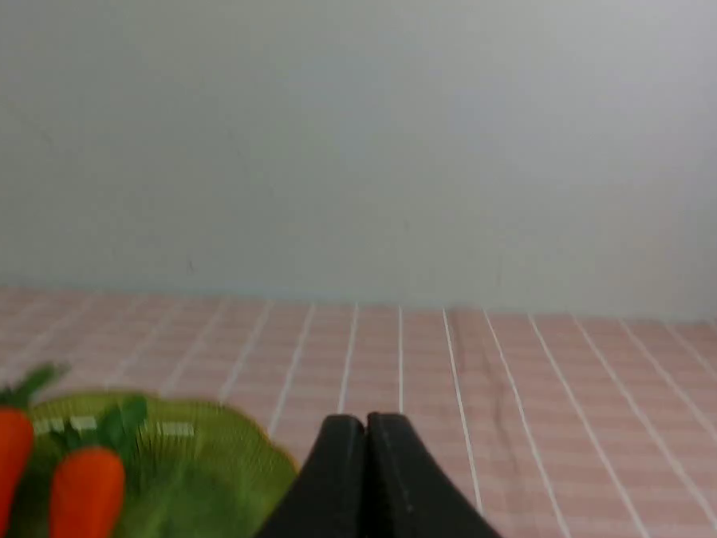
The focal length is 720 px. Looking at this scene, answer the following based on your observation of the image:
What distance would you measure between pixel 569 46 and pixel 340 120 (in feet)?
0.626

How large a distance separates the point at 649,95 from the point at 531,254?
158 millimetres

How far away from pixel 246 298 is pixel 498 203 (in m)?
0.242

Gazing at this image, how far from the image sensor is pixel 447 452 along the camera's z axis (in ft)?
1.400

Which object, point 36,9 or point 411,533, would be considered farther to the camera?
point 36,9

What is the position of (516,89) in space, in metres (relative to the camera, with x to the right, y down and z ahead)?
(0.128, -0.145, 0.593)

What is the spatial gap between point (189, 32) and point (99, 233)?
0.640 feet

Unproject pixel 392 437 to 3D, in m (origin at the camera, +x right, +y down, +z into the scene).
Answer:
(0.005, 0.024, 0.104)

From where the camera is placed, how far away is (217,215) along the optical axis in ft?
2.090

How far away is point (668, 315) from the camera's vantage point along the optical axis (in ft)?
2.154

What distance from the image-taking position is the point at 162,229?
643 mm

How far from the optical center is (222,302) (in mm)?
654

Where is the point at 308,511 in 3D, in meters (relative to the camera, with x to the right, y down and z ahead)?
(-0.006, 0.028, 0.083)

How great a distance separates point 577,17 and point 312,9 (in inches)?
8.17

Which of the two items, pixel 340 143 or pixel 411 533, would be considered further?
pixel 340 143

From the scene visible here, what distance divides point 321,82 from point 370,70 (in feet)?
0.134

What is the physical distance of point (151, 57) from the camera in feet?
1.950

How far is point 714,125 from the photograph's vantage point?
0.599 m

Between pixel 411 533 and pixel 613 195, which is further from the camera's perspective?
pixel 613 195

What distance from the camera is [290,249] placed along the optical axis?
645 millimetres

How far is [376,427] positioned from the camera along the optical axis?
10.8 cm
